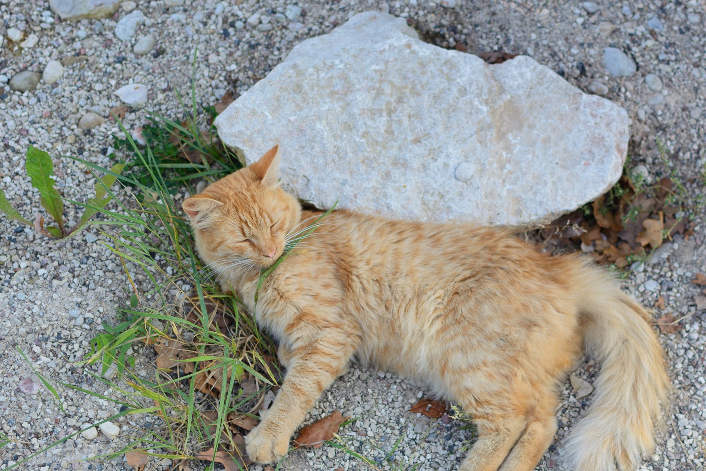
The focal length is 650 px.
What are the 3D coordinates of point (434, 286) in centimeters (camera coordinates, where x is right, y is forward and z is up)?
(44, 349, -27)

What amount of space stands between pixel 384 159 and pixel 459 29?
46.8 inches

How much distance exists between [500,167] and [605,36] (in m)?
1.34

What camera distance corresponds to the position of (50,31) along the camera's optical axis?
4363 millimetres

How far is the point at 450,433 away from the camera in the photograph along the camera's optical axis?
3.49m

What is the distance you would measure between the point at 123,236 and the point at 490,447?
2.25 metres

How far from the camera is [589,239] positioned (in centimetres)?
402

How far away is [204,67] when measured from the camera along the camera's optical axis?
428 centimetres

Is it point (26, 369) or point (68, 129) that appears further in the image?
point (68, 129)

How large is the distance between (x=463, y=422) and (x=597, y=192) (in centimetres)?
152

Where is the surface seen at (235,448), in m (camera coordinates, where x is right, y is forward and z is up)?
(-0.60, 3.32, -1.09)

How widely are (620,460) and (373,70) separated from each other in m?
2.51

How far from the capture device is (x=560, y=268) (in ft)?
11.9

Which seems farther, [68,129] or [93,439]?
[68,129]

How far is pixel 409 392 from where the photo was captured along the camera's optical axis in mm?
3645

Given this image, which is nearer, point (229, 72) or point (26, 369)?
point (26, 369)

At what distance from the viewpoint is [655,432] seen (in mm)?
3432

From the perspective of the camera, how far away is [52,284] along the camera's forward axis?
363 cm

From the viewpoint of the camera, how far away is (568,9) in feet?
14.4

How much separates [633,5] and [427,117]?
5.93ft

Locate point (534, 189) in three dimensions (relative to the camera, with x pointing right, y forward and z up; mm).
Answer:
(1056, 3784, 265)
